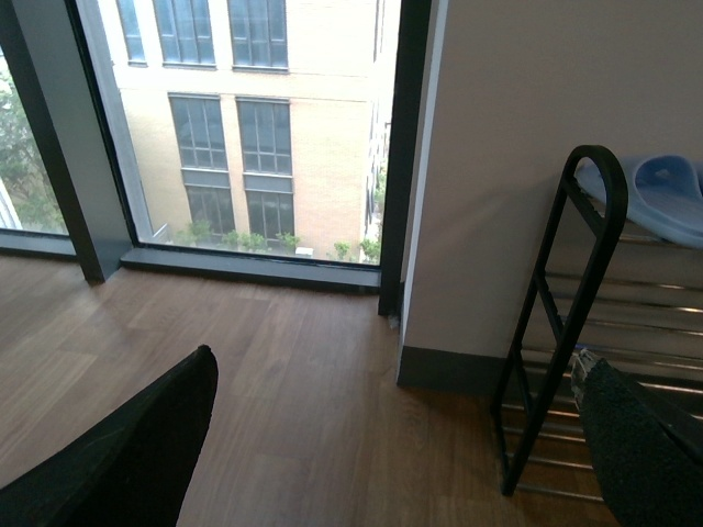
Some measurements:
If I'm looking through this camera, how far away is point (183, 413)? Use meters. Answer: The depth is 0.083 meters.
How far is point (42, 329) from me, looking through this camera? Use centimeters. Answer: 102.1 centimeters or so.
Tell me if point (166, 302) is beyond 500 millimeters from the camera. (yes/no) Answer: Yes.
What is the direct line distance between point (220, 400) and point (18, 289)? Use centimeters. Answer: About 72.3 centimeters apart.
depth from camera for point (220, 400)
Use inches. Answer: 33.5 inches, roughly.
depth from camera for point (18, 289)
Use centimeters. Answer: 114.9 centimeters, roughly.
